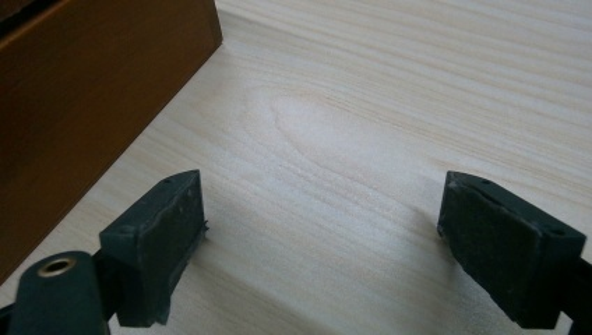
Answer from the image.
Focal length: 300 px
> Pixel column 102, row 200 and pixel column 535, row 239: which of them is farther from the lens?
Pixel column 102, row 200.
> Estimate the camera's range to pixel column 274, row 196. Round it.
~11 cm.
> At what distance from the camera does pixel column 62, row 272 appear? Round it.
~5 cm.
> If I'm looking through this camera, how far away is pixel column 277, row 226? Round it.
~10 cm.
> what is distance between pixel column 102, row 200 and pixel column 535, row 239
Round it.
~13 cm.
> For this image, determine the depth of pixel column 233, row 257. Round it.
~10 cm.
